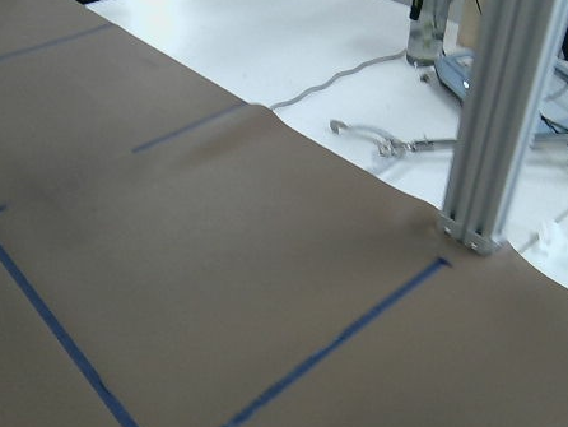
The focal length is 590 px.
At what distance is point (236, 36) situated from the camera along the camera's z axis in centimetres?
138.4

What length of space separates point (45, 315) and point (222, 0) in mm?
1229

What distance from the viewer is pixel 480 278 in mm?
664

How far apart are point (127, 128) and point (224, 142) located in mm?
159

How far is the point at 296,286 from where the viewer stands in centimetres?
63.7

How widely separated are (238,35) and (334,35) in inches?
9.00

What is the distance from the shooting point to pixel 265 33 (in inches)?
55.47

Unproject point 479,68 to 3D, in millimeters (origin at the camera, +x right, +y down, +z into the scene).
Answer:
(187, -139, 567)

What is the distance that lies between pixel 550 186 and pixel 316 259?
42.6cm

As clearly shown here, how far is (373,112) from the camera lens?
1081 millimetres

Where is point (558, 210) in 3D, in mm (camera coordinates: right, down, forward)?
(386, -3, 829)

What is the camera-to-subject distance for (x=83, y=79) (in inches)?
43.27

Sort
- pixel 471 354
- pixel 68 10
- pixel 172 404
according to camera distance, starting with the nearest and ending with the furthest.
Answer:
pixel 172 404 → pixel 471 354 → pixel 68 10

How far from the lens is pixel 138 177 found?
81.3 centimetres

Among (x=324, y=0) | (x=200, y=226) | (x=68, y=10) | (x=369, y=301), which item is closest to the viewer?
(x=369, y=301)

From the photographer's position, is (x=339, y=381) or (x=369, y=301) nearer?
(x=339, y=381)

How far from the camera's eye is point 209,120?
985 mm

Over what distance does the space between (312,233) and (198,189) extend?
17.9cm

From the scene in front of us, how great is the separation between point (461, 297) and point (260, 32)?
97.2cm

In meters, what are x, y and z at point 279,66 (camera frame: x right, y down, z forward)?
(-0.009, -0.307, 1.242)

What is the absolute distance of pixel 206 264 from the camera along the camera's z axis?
0.661m

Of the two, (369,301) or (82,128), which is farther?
(82,128)

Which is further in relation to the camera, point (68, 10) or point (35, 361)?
point (68, 10)
